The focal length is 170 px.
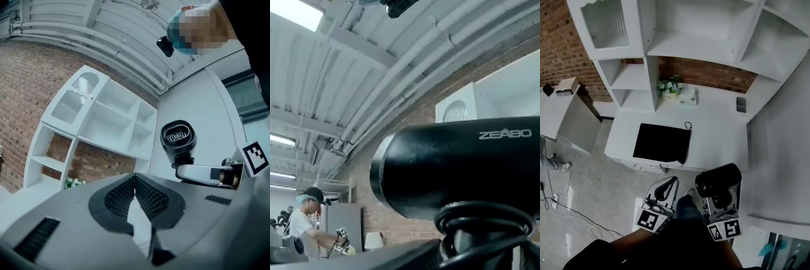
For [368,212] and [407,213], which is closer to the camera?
[407,213]

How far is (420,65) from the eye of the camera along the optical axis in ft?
5.157

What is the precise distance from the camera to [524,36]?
1.018 meters

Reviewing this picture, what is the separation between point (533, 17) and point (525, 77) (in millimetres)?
772

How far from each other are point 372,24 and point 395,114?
1146 millimetres

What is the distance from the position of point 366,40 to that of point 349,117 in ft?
5.246

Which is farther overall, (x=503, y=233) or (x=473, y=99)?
(x=473, y=99)

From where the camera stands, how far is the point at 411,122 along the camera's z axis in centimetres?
202.2

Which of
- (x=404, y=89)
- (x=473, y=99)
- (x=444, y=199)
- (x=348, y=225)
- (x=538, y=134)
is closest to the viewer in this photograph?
(x=538, y=134)

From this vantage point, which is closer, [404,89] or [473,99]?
[473,99]

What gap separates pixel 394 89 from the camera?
6.317 ft

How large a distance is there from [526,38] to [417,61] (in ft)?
3.316

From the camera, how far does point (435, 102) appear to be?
172.2 cm

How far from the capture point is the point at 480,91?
883mm

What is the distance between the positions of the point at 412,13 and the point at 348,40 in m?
0.651

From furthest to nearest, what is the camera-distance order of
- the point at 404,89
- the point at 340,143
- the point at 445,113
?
the point at 340,143 > the point at 404,89 > the point at 445,113

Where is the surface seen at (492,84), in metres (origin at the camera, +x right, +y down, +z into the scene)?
(0.454, -0.302, 0.824)

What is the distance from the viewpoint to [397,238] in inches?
65.83

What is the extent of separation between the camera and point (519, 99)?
82.3 centimetres

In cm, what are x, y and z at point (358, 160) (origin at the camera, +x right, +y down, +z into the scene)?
(-91.7, 47.8, 343.8)

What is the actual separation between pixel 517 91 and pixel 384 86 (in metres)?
1.373

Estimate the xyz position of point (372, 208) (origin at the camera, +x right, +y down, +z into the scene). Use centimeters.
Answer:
(-50.9, 101.2, 235.7)

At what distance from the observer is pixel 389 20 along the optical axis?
5.251 ft
